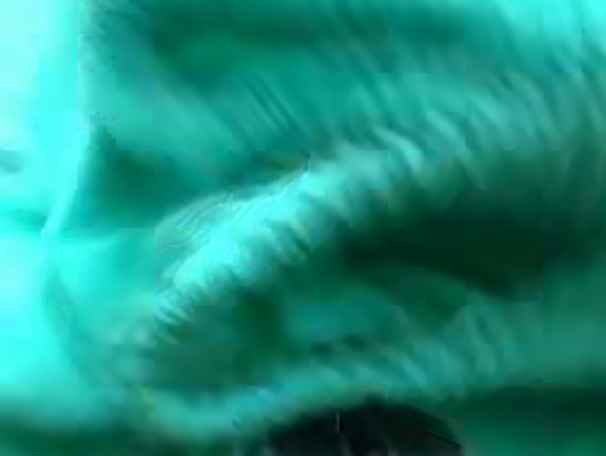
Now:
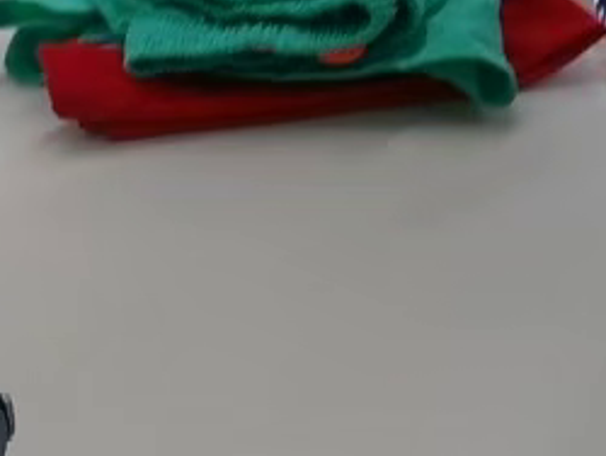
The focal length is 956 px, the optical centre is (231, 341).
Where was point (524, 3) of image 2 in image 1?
out of view
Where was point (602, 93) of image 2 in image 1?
out of view
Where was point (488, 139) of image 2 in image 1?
out of view
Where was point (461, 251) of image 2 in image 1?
out of view
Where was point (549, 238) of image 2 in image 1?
out of view
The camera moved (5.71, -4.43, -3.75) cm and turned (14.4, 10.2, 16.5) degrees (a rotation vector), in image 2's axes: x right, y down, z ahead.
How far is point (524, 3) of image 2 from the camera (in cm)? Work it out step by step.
Match in image 1: out of view, so can't triangulate
Estimated depth ≈ 40.1 cm
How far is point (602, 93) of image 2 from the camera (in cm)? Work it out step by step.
Match in image 1: out of view, so can't triangulate
Estimated depth ≈ 38.5 cm
